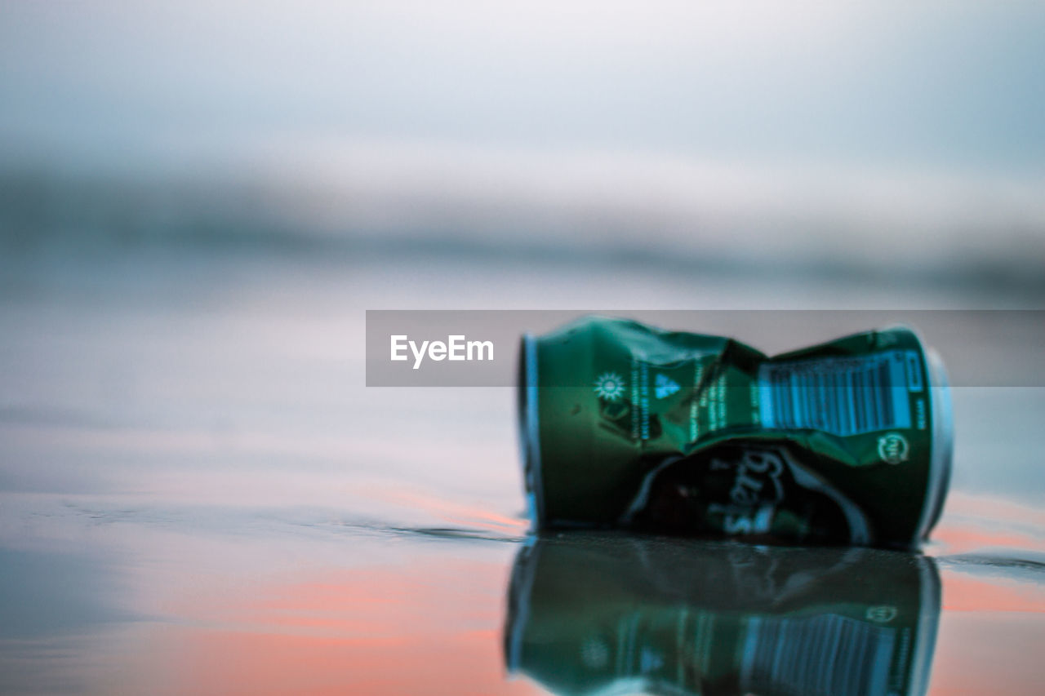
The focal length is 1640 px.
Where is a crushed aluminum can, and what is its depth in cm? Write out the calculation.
Location: (735, 436)
Edges: (519, 420), (949, 449)
Span in pixels = √((949 − 519)² + (449 − 420)²) = 431 px
Physical span ≈ 11.4 cm
Distance from the camera = focal length × physical span / span in pixels = 1640 × 11.4 / 431 = 43.4 cm
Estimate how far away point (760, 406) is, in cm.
43.3
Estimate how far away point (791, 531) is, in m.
0.436
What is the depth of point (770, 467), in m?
0.432
